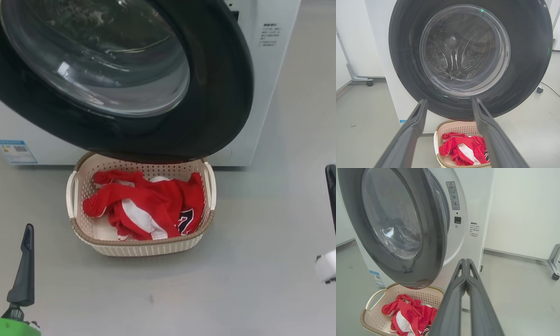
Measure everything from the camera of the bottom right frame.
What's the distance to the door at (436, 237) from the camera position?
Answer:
8.7 in
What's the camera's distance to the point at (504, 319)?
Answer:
19.7 in
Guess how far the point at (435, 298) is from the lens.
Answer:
20.1 in
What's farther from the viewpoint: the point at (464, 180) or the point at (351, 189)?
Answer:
the point at (351, 189)
